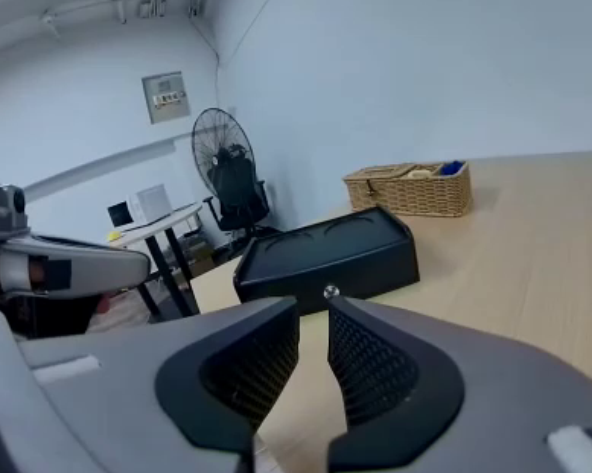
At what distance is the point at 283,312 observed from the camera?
0.103 m

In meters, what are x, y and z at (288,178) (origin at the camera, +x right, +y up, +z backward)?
(-0.071, 0.502, -1.958)

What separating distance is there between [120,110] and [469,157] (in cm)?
303.1

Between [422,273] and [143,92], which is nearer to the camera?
[422,273]

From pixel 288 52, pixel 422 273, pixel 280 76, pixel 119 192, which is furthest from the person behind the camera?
pixel 119 192

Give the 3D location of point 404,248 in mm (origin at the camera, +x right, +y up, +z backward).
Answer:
(136, -19, -274)

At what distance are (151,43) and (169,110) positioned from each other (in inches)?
34.05

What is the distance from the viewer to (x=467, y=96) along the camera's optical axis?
0.589m

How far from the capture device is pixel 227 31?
1734mm

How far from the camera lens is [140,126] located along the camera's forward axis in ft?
6.826

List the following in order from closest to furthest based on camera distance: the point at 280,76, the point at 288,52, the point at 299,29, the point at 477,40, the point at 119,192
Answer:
the point at 477,40 → the point at 299,29 → the point at 288,52 → the point at 280,76 → the point at 119,192

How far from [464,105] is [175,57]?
296.4 cm

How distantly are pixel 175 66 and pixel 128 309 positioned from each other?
264.8cm

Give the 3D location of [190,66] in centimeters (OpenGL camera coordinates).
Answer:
(-131.5, 194.4, -213.9)

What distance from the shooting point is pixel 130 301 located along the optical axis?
2.121m

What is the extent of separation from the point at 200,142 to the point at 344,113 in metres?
1.302

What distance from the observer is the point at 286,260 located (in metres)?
0.330

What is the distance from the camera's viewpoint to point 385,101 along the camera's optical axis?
88.0cm

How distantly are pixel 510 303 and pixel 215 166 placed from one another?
2.055 metres

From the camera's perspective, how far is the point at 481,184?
0.478m

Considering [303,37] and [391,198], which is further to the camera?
[303,37]

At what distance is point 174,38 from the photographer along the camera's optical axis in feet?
6.333

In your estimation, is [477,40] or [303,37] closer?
[477,40]
